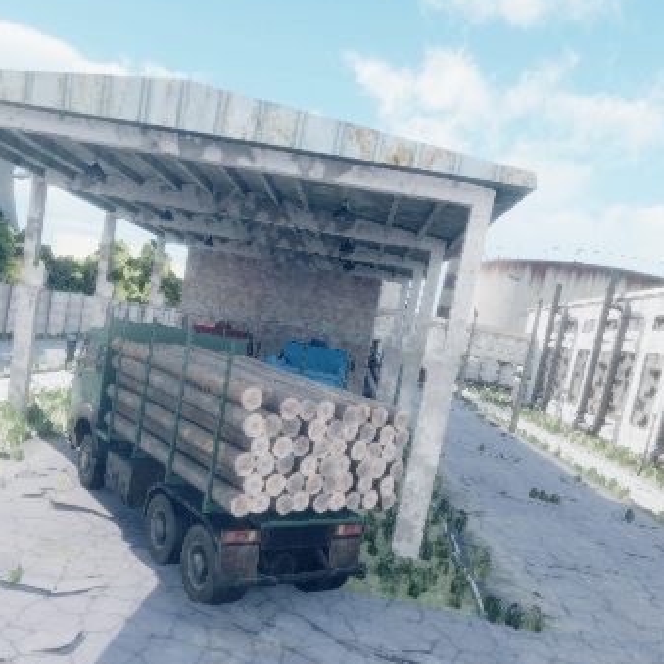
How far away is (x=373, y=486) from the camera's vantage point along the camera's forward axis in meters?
10.1

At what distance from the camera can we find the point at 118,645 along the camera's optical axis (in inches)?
306

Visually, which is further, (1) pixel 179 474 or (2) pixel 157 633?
(1) pixel 179 474

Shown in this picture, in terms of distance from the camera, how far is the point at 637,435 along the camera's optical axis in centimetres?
4293

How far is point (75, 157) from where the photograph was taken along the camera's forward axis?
18521mm

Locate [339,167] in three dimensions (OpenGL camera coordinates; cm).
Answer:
(12, 330, -1346)

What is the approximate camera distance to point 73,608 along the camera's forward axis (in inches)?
335

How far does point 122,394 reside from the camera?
12.1 m

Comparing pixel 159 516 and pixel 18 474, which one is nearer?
pixel 159 516

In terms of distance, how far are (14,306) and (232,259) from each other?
65.5 feet

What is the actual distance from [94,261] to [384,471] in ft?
207

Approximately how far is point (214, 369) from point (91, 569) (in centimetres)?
388

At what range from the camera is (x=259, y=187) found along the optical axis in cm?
1987

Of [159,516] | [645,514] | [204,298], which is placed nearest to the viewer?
[159,516]

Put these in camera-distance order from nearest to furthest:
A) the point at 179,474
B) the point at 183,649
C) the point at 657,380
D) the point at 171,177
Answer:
the point at 183,649 → the point at 179,474 → the point at 171,177 → the point at 657,380

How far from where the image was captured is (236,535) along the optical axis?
29.5 feet

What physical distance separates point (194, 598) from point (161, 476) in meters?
2.98

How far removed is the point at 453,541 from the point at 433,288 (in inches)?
334

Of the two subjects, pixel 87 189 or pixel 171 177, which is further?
pixel 87 189

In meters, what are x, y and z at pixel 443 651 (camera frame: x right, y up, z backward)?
(1.74, -5.01, -9.34)

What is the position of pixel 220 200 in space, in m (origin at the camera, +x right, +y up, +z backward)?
(-3.62, 4.08, -20.60)

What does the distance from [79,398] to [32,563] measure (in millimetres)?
5544

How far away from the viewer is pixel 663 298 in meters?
44.3
